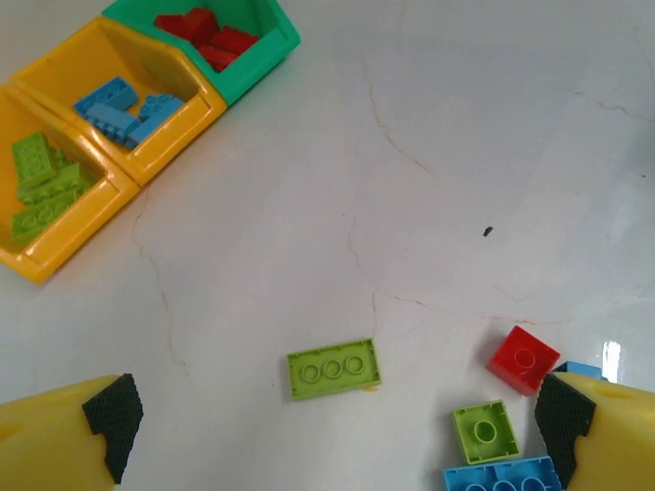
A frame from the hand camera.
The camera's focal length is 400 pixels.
Q: If a cord tied at the lens exactly reached the small green brick seen at (483, 425), would it be too short for the long green brick seen at (74, 178)?
A: yes
Q: Suppose a light puff of air blows the lime green brick seen at (33, 152) slightly toward the camera's left. Do the lime green brick seen at (33, 152) and the small green brick seen at (483, 425) end up further apart or closer together?
A: further apart
Q: Which direction, left or right, in the camera's frame, would you tell someone to slide the gripper so it sits level with the long green brick seen at (74, 178) side to side?
A: left
Q: To stack the small green brick seen at (483, 425) on top of the lime green brick seen at (33, 152), which way across the picture must the small green brick seen at (483, 425) be moved, right or left?
A: left
Q: If y grows downward from the top of the photo, does the long green brick seen at (74, 178) have a bigger y than the small green brick seen at (483, 425)?
A: no
